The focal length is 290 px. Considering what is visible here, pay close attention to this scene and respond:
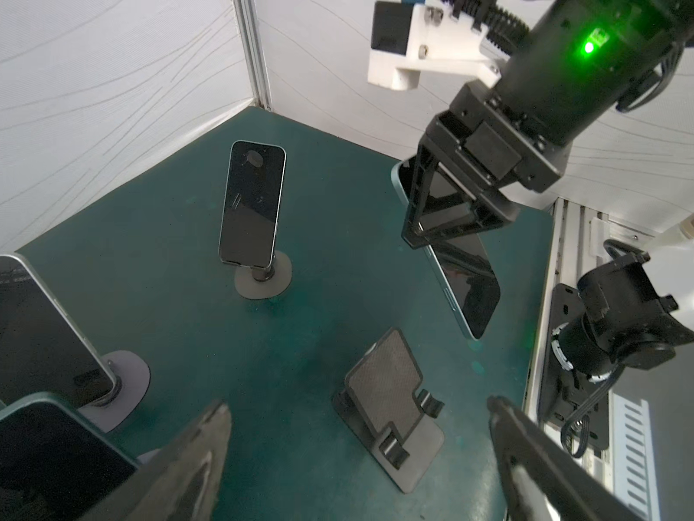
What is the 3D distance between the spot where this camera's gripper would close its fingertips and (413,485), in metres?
0.26

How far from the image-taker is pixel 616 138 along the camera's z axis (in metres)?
0.44

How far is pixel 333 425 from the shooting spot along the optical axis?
12.87 inches

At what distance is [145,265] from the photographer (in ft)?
1.45

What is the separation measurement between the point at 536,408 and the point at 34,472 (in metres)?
0.44

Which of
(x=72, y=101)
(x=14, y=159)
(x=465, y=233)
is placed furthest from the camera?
(x=72, y=101)

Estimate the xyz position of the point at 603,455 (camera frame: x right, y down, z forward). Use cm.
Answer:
(27.7, 19.6, 30.9)

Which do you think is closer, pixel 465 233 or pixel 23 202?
pixel 465 233

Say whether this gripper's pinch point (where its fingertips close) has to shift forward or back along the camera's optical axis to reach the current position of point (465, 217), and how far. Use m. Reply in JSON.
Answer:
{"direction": "forward", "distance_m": 0.087}

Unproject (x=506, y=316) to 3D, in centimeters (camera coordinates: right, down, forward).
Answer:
(22.4, 7.3, 40.2)

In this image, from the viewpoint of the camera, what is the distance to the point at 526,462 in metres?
0.08

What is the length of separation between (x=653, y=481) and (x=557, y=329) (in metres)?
0.16

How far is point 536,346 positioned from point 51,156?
74.8 cm

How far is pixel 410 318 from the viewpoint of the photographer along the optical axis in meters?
0.40

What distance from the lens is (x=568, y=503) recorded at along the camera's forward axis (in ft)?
0.20

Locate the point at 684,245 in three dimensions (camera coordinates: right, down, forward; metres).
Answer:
(0.313, -0.013, 0.256)

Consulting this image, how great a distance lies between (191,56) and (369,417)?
0.68 metres

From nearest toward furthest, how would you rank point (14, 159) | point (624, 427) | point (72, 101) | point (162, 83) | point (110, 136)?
1. point (624, 427)
2. point (14, 159)
3. point (72, 101)
4. point (110, 136)
5. point (162, 83)

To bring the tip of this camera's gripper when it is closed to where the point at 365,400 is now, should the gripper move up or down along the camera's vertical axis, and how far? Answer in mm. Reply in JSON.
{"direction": "down", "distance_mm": 60}

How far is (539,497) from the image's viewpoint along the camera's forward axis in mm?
79

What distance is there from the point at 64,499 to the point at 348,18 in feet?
2.25

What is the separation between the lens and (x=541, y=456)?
0.07m

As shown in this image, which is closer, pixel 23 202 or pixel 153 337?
pixel 153 337

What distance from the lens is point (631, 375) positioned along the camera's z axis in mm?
356

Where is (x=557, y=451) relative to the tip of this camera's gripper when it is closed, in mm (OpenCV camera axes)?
(47, -4, -27)

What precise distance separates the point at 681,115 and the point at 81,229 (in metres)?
0.91

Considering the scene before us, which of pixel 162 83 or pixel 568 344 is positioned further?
pixel 162 83
